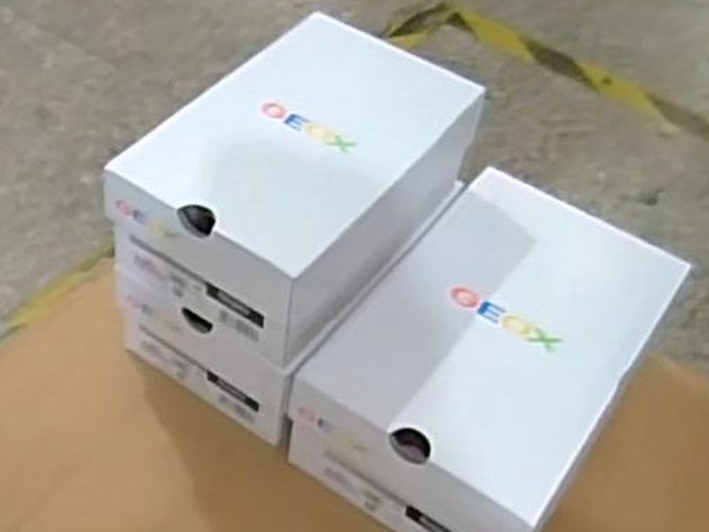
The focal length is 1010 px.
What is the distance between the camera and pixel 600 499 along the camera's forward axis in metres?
0.808

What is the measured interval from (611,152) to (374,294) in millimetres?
467

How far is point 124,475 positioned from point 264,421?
11.4cm

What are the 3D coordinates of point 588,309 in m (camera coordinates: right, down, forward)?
(0.178, 0.033, 0.785)

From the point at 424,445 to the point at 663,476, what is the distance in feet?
0.802

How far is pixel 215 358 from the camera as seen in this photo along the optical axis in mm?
763

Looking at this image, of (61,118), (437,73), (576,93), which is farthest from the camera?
(576,93)

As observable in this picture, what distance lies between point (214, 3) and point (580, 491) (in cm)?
74.9

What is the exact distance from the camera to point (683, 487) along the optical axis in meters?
0.820

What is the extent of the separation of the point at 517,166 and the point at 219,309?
1.571ft

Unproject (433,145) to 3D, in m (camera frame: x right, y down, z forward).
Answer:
(0.058, -0.089, 0.749)

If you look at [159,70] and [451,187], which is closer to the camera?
[451,187]

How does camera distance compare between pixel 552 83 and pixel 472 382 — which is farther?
pixel 552 83

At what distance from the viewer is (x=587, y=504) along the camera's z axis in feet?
2.642

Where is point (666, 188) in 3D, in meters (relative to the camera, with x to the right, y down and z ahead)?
(0.330, -0.083, 1.099)

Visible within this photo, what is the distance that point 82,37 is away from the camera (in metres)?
1.158

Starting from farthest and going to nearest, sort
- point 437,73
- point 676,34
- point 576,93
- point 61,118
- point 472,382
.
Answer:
point 676,34 > point 576,93 > point 61,118 > point 437,73 > point 472,382

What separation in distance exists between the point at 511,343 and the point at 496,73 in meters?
0.531

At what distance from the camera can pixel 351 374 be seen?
0.721 metres

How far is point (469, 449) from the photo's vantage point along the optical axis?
0.693m

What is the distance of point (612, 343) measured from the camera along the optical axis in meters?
0.762

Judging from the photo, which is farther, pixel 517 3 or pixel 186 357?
pixel 517 3

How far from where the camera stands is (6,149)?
99.4 cm
